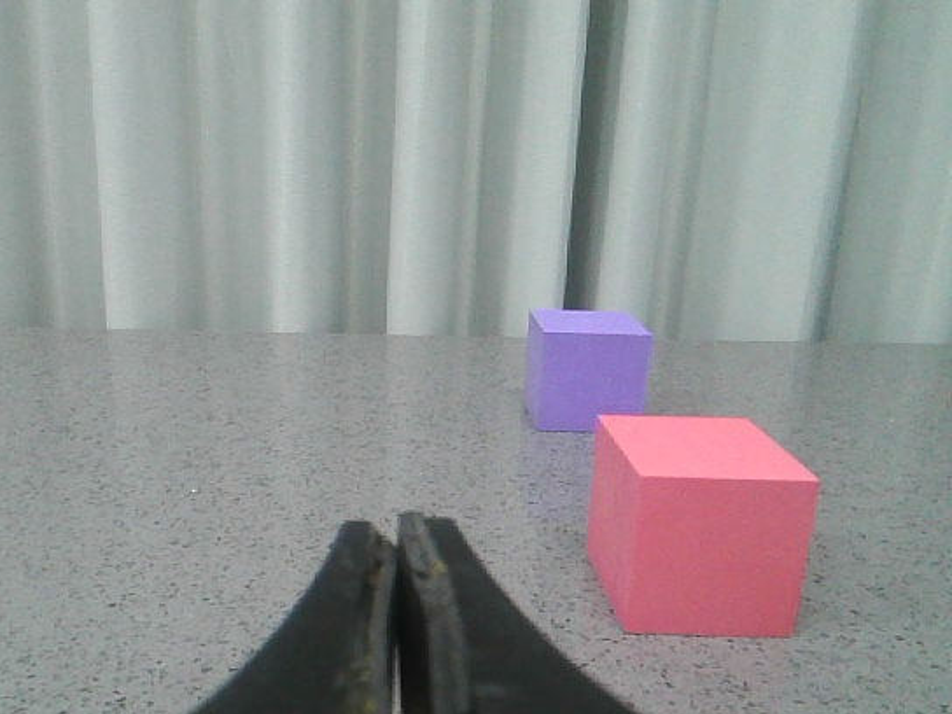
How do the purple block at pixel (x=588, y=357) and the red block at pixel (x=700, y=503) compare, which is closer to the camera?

the red block

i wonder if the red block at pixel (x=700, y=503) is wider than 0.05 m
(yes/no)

yes

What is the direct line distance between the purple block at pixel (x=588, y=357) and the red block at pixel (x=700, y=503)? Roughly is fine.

0.20 m

